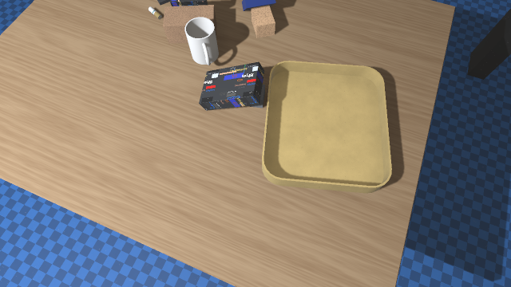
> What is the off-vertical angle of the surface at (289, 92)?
90 degrees
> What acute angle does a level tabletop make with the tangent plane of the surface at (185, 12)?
0 degrees
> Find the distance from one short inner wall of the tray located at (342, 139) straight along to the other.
0.327 metres
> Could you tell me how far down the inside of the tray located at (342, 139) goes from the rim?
0.039 metres
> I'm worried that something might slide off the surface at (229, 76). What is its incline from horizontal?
24 degrees
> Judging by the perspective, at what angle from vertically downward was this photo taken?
25 degrees
